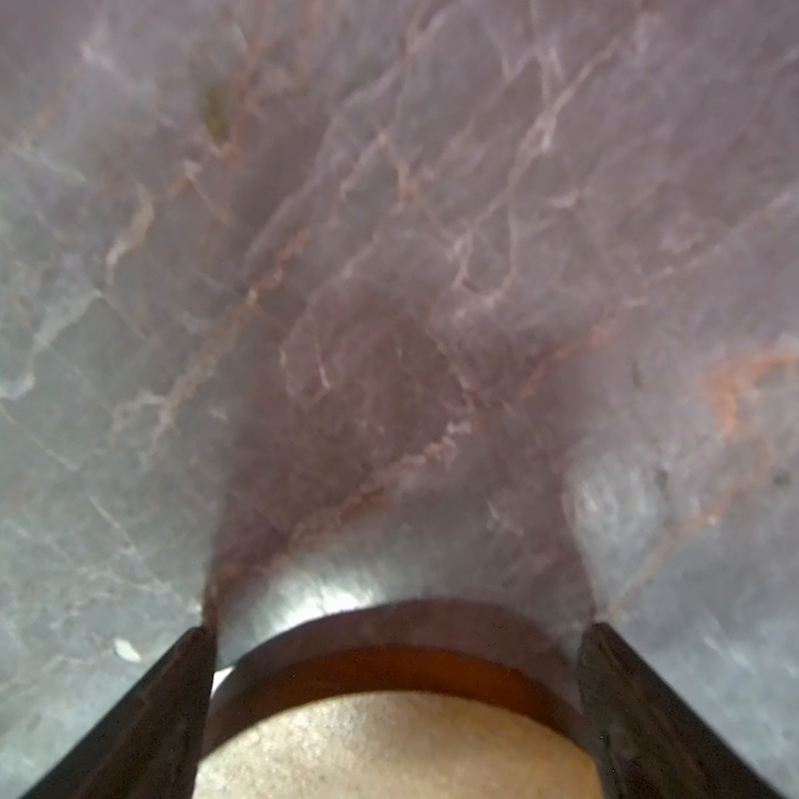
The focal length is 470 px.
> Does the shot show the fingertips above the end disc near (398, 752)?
yes
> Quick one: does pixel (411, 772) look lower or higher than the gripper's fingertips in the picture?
lower
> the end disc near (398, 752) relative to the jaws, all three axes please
0.2 centimeters right, then 1.6 centimeters down, then 0.8 centimeters back
